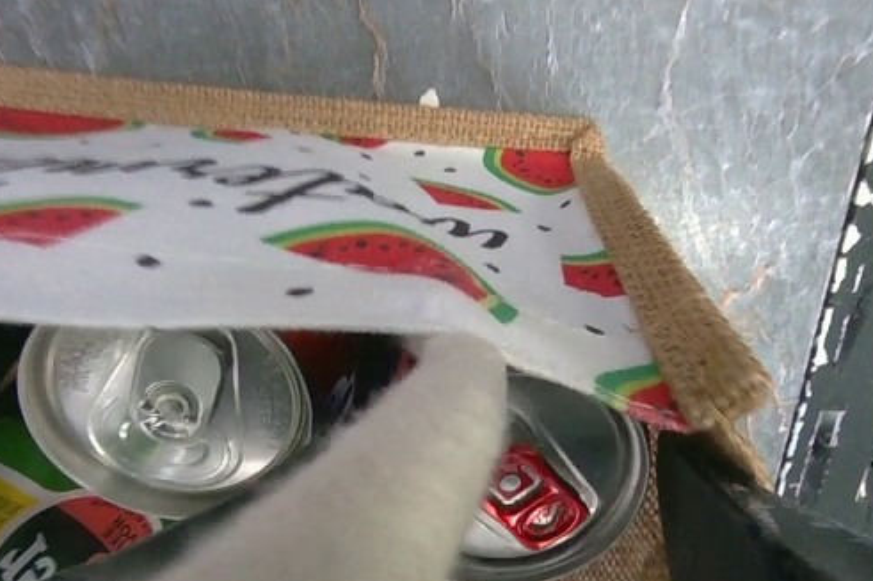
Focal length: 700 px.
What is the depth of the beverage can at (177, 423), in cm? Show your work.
Actual size: about 5.2 cm
Edge pixels: (25, 421), (311, 425)
Apparent size = sqrt((311 - 25)^2 + (425 - 421)^2) = 286 px
Depth = focal length * actual size / apparent size = 700 * 5.2 / 286 = 12.7 cm
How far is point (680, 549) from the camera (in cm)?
12.5
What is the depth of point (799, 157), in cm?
23.9
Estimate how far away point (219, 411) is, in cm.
13.2
